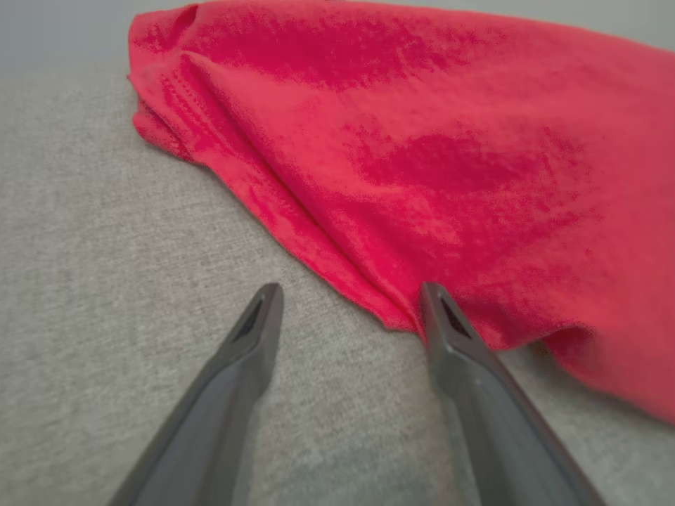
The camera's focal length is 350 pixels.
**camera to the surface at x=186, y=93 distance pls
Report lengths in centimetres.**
The camera is 14.4 centimetres from the surface at x=186, y=93.

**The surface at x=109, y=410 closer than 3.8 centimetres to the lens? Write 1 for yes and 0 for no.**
0

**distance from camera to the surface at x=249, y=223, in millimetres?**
Roughly 118 millimetres from the viewpoint.

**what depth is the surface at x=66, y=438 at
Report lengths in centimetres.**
Close to 8.2 centimetres.

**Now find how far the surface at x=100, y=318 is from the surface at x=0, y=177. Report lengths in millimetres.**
86 millimetres or so.

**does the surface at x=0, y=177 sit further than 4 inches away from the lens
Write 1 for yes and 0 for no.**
1

